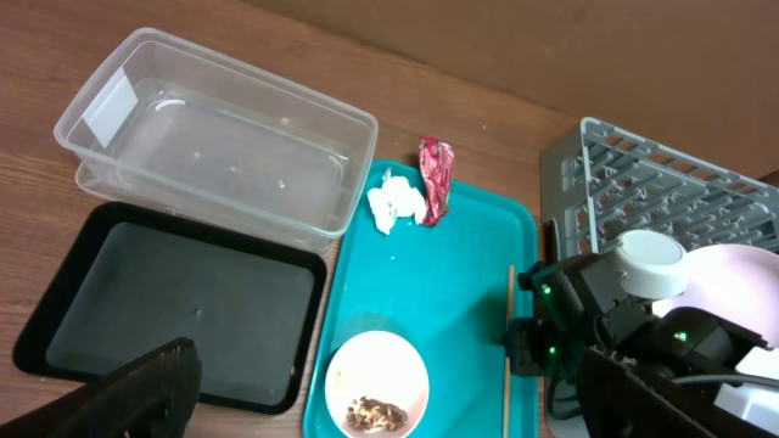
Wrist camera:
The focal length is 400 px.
gap between jaw tips and the bowl at pixel x=377, y=370 in metres? Reply in plain English. The Euclidean distance from the gripper fingertips to the bowl at pixel x=377, y=370 is 0.414 m.
